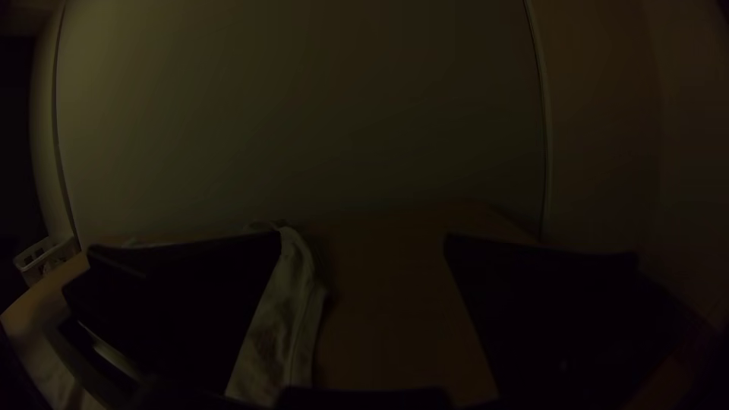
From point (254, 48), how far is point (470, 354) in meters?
0.663

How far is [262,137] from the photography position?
1.833 ft

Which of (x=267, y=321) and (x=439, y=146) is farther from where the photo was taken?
(x=439, y=146)

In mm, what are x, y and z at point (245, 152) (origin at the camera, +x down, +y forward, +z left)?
(-47, 563, 273)

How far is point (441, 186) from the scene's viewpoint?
0.602m

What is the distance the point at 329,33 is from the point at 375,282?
0.507 meters

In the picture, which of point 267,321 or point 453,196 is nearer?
point 267,321

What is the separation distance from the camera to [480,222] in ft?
1.419

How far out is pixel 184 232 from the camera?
0.591 meters

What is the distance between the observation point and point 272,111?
1.803ft

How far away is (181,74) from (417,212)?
0.666m

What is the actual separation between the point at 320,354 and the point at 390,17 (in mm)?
630

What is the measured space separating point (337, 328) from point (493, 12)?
2.466ft

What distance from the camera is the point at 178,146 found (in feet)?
1.800

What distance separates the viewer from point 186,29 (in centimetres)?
49.1

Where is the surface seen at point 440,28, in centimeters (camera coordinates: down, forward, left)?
(-34.5, 53.3, -18.4)

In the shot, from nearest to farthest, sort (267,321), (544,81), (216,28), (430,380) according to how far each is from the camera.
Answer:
(430,380), (267,321), (216,28), (544,81)

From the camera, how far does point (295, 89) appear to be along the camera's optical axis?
54.4cm

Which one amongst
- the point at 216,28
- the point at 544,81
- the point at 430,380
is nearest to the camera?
the point at 430,380

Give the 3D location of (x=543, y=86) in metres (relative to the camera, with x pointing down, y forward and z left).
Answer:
(-0.244, 0.574, -0.504)

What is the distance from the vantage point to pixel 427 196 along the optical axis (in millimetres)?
604

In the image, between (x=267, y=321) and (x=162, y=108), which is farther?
(x=162, y=108)

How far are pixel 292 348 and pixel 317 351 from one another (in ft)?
0.097
